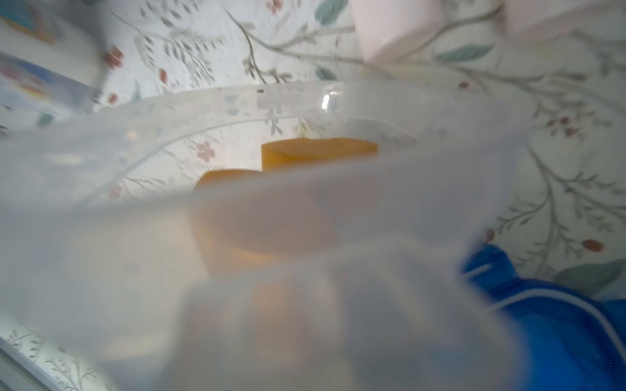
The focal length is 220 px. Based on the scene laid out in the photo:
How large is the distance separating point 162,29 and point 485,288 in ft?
0.871

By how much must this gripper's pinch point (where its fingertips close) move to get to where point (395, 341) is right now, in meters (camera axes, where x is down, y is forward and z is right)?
(0.011, 0.002, 0.041)

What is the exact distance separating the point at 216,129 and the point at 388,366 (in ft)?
0.509

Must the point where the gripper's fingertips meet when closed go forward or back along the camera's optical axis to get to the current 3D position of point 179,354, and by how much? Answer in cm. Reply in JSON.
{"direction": "back", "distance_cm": 2.5}

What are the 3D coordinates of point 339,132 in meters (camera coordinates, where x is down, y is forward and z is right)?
(-0.035, 0.138, 0.023)

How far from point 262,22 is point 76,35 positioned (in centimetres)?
13.6

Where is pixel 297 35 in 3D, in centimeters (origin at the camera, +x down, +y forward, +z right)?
(-9.4, 14.1, -0.4)

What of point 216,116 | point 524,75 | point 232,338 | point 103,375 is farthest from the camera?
point 103,375

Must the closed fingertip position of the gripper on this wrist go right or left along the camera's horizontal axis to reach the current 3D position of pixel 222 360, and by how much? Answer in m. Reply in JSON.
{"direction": "left", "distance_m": 0.032}

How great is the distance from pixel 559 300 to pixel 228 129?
210 mm

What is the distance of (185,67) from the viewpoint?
0.160 meters

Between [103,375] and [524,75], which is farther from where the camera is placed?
[103,375]

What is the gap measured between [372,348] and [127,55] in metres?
0.243

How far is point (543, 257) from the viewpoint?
117 mm

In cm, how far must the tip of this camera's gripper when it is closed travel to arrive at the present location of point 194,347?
4.3

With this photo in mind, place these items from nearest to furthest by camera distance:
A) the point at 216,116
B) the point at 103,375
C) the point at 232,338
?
the point at 232,338 < the point at 216,116 < the point at 103,375

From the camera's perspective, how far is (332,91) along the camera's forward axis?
0.138 meters

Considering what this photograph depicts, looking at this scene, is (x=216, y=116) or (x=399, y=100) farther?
(x=216, y=116)

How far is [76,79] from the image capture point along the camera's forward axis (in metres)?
0.165

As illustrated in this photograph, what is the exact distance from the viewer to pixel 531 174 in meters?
0.117

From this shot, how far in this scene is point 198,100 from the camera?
0.159 m

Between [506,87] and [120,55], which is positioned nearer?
[506,87]

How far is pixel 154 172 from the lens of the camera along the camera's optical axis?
6.70 inches

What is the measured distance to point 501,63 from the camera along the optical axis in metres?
0.117

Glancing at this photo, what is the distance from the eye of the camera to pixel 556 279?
0.116 meters

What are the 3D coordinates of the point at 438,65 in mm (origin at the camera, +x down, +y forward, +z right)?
(-67, 124, 77)

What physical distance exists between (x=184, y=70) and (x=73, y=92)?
0.304ft
